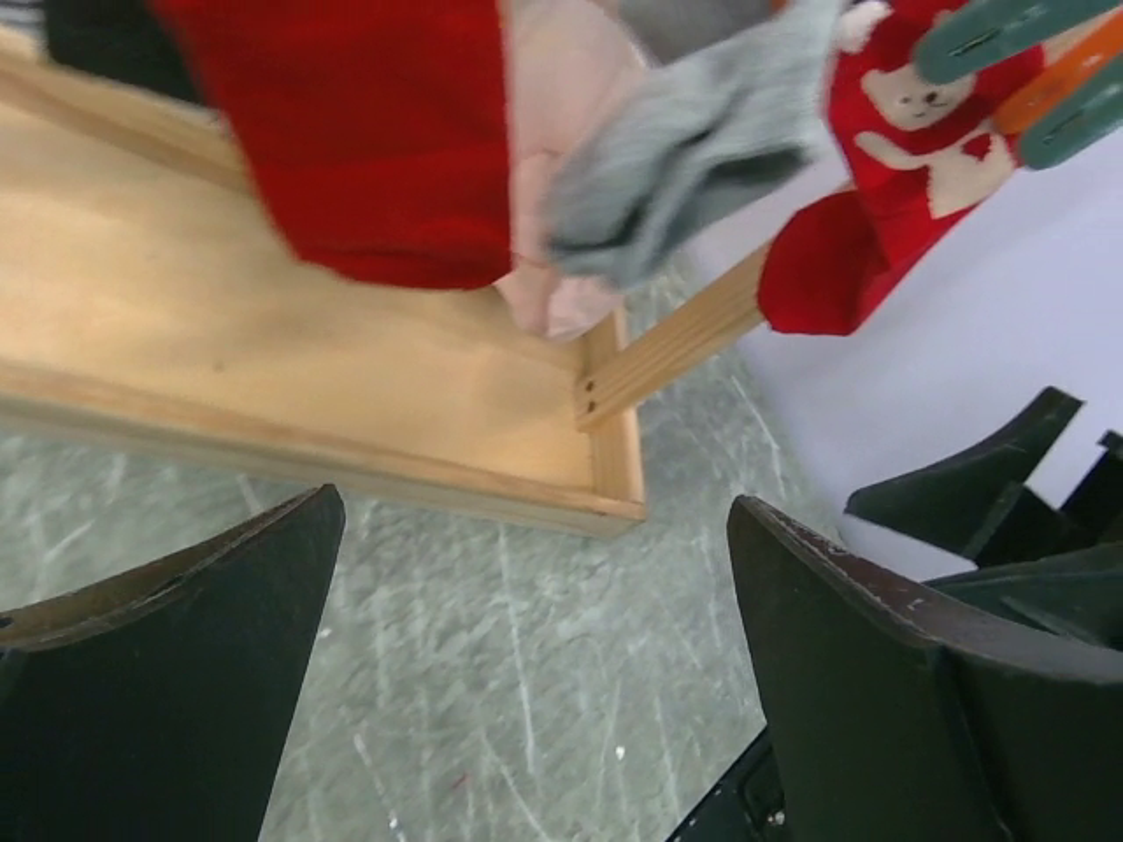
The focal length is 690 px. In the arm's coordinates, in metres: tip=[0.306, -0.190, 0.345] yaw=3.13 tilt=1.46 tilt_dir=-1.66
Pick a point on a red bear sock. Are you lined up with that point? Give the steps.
Red bear sock: pixel (879, 158)
Where the gripper would land, going straight down: (212, 708)
Gap right in the image ≈ 0.149 m
Gap up in the image ≈ 0.193 m
Image right, in the arm's axes = (cos(yaw), sin(yaw)) = (cos(3.13), sin(3.13)) = (-1.000, 0.012)
Image up, in the arm's axes = (-sin(yaw), cos(yaw)) = (-0.012, -1.000)
Move = gap right · image right + gap up · image up = 0.149 · (-1.000, 0.012) + 0.193 · (-0.012, -1.000) = (-0.151, -0.191) m
Target = tip + move = (0.306, -0.190) + (-0.151, -0.191) = (0.155, -0.381) m
Length of the move = √((-0.151)² + (-0.191)²) = 0.243 m
Lined up (within 0.02 m)? 0.243 ≥ 0.02, so no
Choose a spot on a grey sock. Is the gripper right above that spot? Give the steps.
Grey sock: pixel (693, 141)
Where the gripper would land, going straight down: (212, 708)
Gap right in the image ≈ -0.005 m (as if seen from straight overhead; perspective puts the point's pixel right of the landing spot)
Gap up in the image ≈ 0.053 m
Image right, in the arm's axes = (cos(yaw), sin(yaw)) = (cos(3.13), sin(3.13)) = (-1.000, 0.012)
Image up, in the arm's axes = (-sin(yaw), cos(yaw)) = (-0.012, -1.000)
Move = gap right · image right + gap up · image up = -0.005 · (-1.000, 0.012) + 0.053 · (-0.012, -1.000) = (0.004, -0.053) m
Target = tip + move = (0.306, -0.190) + (0.004, -0.053) = (0.310, -0.243) m
Length of the move = √(0.004² + (-0.053)²) = 0.053 m
Lined up (within 0.02 m)? 0.053 ≥ 0.02, so no
